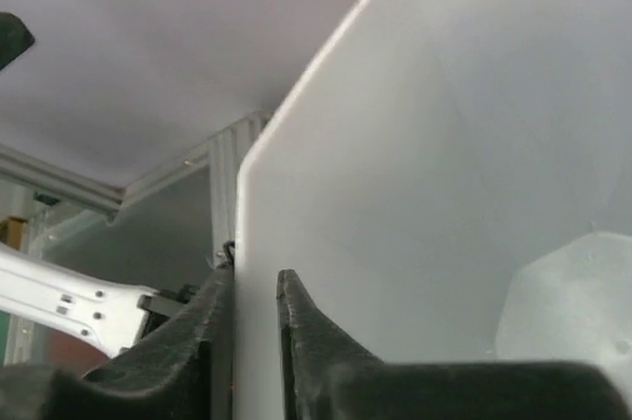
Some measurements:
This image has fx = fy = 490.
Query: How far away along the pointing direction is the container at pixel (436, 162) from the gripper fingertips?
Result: 0.085 metres
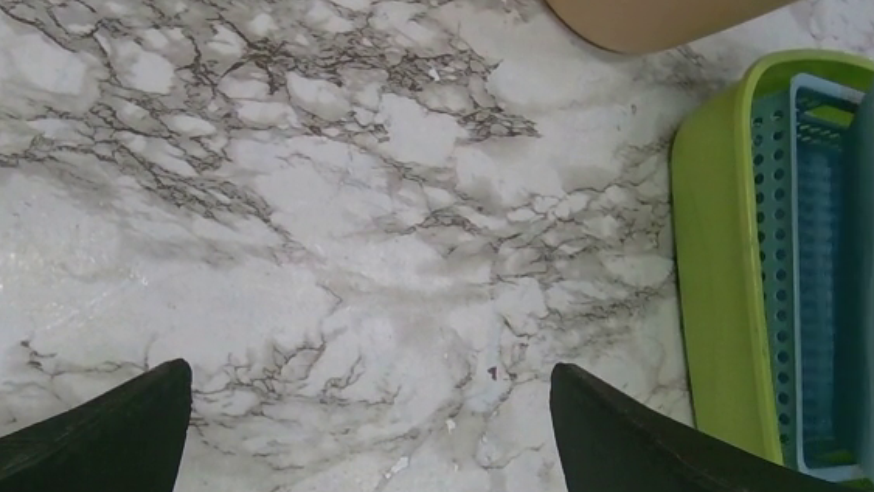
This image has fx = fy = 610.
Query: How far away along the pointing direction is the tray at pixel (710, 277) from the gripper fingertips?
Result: 0.223 metres
